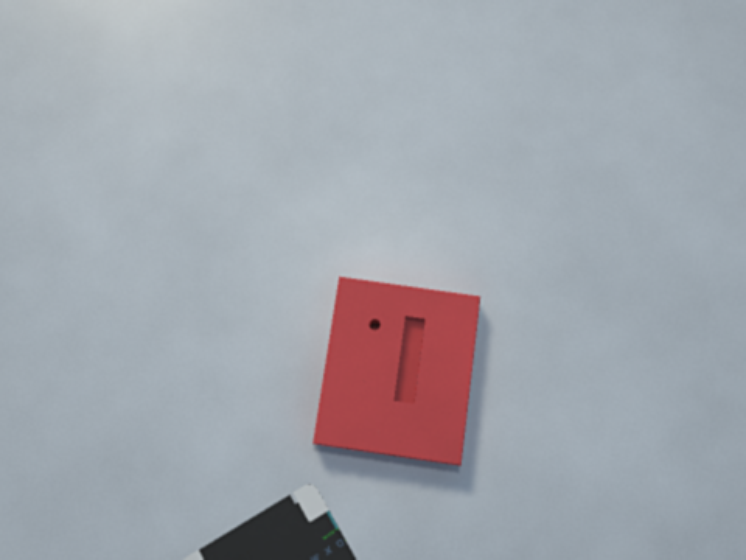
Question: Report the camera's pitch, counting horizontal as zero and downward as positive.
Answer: 77°

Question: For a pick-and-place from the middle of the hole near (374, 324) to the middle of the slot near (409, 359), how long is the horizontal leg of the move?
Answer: 1.8 cm

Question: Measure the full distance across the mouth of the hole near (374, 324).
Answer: 0.4 cm

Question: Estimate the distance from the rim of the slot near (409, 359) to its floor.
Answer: 0.4 cm

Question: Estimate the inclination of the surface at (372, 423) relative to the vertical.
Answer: 90°

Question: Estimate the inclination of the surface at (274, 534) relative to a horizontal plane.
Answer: 0°

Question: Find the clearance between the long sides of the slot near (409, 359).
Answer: 0.7 cm

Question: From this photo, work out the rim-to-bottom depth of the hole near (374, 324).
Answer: 0.8 cm

